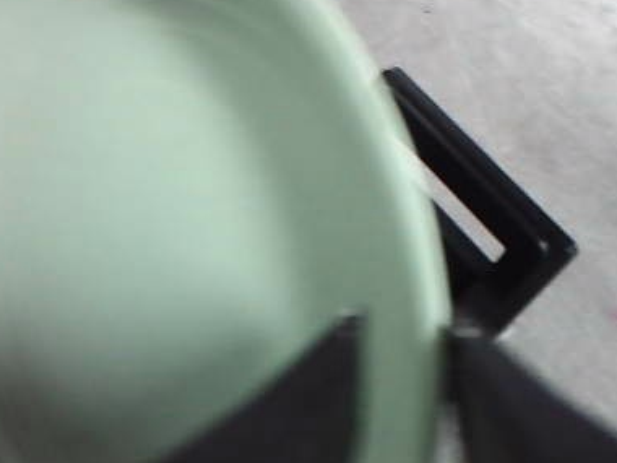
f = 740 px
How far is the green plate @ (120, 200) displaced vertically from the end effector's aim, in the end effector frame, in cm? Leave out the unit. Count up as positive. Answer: 1.0
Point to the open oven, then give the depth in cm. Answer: No open oven in view.
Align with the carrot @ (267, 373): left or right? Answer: Not in view.
